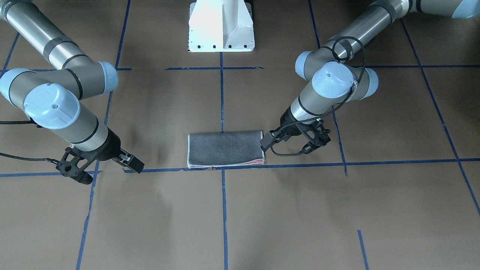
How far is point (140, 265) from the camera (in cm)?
70.9
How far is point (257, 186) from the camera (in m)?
0.81
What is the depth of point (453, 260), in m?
0.75
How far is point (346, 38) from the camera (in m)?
0.70
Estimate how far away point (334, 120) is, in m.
0.93
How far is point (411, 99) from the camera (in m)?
0.97
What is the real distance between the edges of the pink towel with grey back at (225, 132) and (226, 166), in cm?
11.4
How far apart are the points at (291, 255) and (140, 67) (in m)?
0.83
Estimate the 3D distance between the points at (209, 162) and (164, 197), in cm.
17.1
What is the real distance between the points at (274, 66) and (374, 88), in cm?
45.5
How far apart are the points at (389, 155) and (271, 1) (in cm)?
80.7
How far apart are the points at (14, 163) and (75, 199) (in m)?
0.24
